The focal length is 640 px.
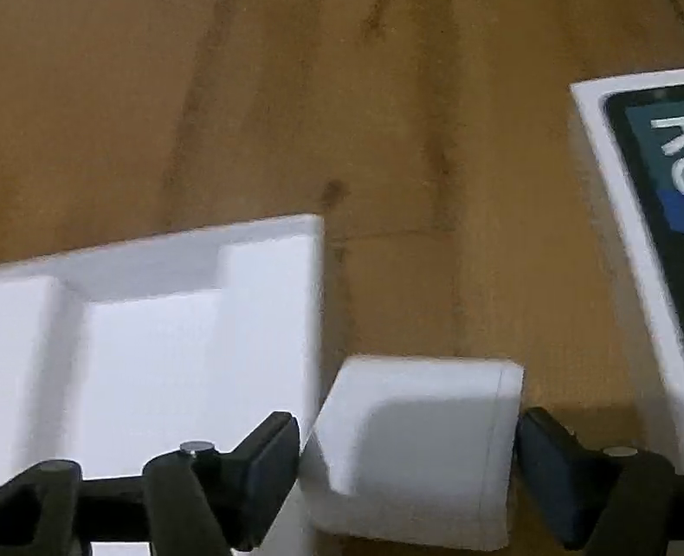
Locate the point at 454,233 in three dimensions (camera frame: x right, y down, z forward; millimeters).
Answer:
(44, -17, 249)

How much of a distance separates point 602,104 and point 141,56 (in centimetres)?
27.6

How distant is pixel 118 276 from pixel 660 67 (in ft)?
0.85

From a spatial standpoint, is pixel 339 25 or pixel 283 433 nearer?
pixel 283 433

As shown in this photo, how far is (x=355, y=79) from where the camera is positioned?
0.31 metres

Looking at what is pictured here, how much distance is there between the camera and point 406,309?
0.780 feet

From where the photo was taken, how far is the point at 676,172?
18.5cm

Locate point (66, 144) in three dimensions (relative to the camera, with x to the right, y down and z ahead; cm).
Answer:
(-15.9, -7.6, 34.3)

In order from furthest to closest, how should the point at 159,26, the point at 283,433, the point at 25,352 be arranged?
the point at 159,26 > the point at 25,352 > the point at 283,433

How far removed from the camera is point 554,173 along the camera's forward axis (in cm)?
25.3

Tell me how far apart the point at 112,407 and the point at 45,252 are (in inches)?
4.23

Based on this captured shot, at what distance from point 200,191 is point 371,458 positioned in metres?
0.19

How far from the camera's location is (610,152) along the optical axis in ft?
0.65

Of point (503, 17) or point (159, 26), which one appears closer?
point (503, 17)

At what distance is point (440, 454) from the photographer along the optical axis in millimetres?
128

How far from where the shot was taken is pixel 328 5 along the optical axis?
0.34 metres

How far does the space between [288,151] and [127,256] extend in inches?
3.52

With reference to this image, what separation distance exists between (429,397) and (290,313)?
0.08m

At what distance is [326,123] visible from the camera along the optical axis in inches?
11.67

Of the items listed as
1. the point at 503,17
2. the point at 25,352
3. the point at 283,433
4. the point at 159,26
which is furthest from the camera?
the point at 159,26

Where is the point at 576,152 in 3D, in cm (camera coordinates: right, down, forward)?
(9.7, -5.3, 25.5)

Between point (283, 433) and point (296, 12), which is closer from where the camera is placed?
point (283, 433)

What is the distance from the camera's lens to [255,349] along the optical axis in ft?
0.66
